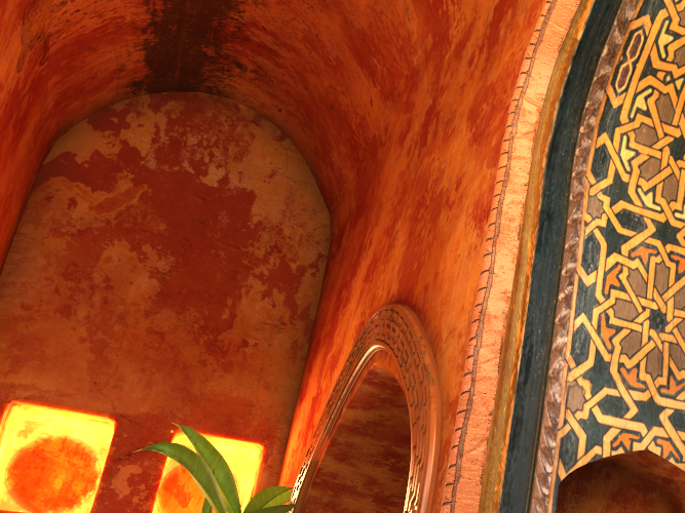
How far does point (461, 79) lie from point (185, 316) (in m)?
3.41

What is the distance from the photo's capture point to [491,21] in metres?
4.16

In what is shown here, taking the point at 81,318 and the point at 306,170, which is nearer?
the point at 81,318

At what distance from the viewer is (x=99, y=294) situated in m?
7.05

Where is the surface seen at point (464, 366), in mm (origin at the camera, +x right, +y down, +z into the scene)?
(405, 376, 3042)

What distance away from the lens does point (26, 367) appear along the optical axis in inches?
267

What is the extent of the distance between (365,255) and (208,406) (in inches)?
74.7

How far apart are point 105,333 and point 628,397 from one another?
15.9ft

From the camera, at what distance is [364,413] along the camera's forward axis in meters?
5.08

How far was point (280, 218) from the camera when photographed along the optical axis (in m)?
7.54

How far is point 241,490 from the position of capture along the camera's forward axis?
24.6 feet

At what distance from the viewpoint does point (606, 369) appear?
112 inches

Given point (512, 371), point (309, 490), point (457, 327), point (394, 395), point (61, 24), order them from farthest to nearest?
point (61, 24), point (309, 490), point (394, 395), point (457, 327), point (512, 371)

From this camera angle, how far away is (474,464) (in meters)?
2.64

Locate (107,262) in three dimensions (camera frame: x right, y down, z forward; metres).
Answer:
(-1.61, 0.07, 7.14)

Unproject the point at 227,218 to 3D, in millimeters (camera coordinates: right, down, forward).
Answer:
(-847, -281, 7447)

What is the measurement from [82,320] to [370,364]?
2902 mm

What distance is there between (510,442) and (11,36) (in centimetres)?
391

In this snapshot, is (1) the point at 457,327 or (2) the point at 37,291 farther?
(2) the point at 37,291

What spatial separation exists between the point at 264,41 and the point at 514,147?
4158mm

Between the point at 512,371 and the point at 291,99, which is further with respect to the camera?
the point at 291,99

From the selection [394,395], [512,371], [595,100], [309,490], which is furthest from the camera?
[309,490]

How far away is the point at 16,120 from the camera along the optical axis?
6.14 meters
